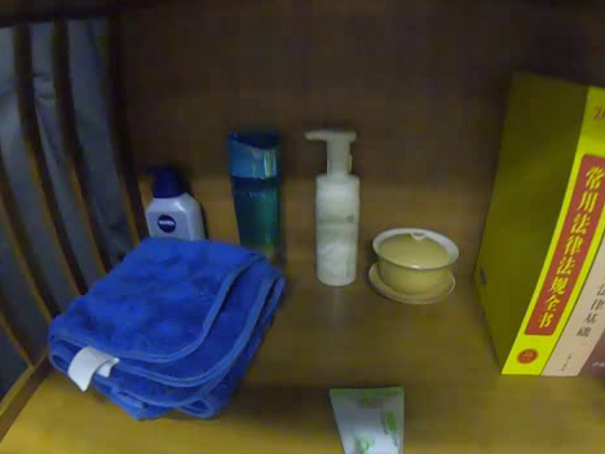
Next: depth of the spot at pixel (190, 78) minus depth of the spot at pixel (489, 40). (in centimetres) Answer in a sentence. The spot at pixel (190, 78) is farther by 7.4 cm.
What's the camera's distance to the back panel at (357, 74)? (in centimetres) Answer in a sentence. Its depth is about 38.0 cm.
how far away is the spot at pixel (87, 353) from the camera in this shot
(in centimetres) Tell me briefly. Estimated at 28.9 cm.
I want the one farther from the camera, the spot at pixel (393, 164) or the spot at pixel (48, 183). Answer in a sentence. That's the spot at pixel (393, 164).
